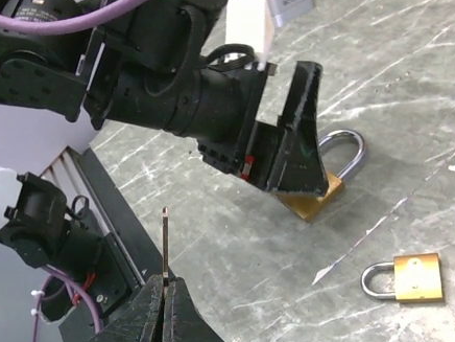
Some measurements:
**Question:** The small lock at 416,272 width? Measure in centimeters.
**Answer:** About 3.6 centimeters, judging by the image.

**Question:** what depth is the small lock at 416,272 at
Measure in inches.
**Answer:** Approximately 12.2 inches.

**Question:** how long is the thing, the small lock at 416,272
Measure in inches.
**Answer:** It comes to about 2.3 inches.

